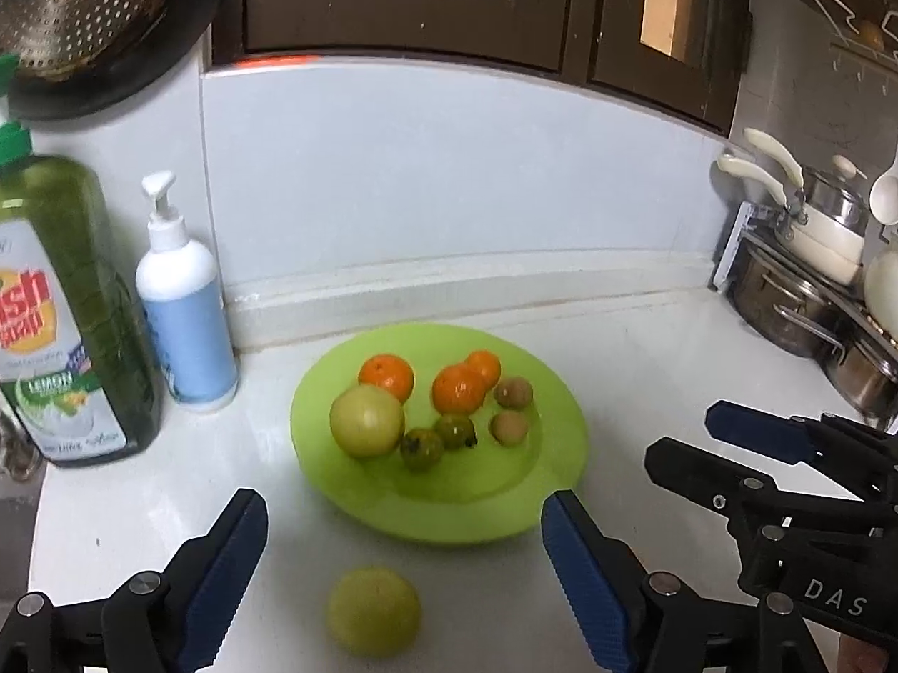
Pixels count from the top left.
**If rows were numbered upward starting from the bottom edge, which of the green apple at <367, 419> or the green dish soap bottle at <50, 309> would be in a lower-numbered row?**
The green apple

**Suppose scene points in front of the lens get negative z values. Which object's z is the maximum of the two, the orange at <383, 370> or the green dish soap bottle at <50, 309>?**
The green dish soap bottle

**If the green apple were packed so it is in the same image column as the green dish soap bottle at <50, 309>, would that mean pushing it right?**
No

**Would it be false to say the green apple is to the left of the green dish soap bottle at <50, 309> from the camera's view?**
Yes

**Would a sleeve tailored to the green apple be too loose on the green plate at <486, 493>?**
No

